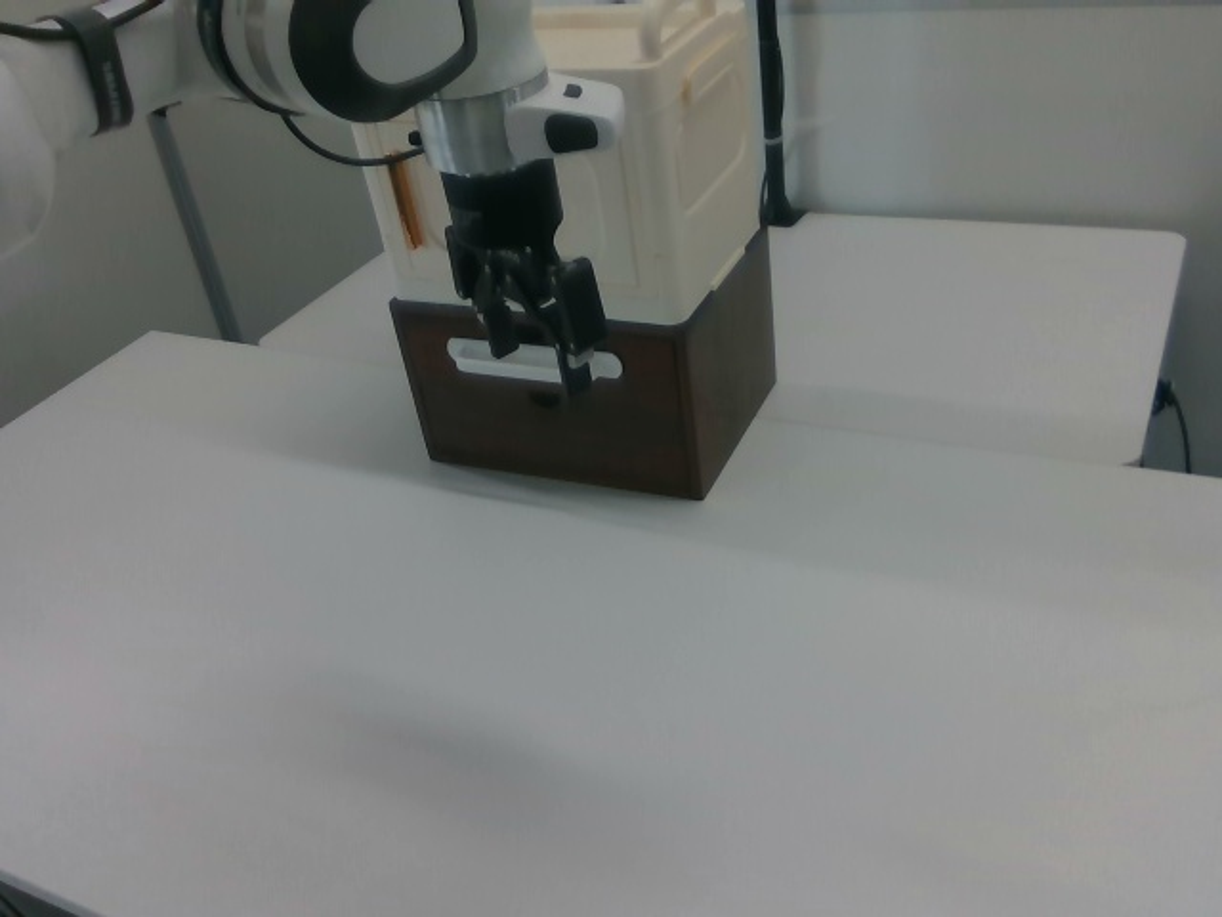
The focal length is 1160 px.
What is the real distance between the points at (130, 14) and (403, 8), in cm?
15.9
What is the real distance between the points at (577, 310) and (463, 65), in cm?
17.1
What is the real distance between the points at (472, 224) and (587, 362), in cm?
12.3
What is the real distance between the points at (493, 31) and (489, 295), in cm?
20.5
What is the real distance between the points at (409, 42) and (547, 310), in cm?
21.1
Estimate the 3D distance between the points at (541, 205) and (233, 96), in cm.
19.8
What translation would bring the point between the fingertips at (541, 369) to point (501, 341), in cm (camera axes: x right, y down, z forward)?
-3.2, -2.3, 2.2
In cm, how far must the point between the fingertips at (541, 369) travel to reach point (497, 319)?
5.2
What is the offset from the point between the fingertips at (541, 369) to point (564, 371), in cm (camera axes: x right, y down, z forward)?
1.9, 0.5, -4.9
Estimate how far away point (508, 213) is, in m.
0.745
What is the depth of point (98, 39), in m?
0.630
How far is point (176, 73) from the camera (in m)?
0.672
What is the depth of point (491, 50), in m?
0.687
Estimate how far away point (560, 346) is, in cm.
78.9
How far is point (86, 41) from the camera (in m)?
0.626
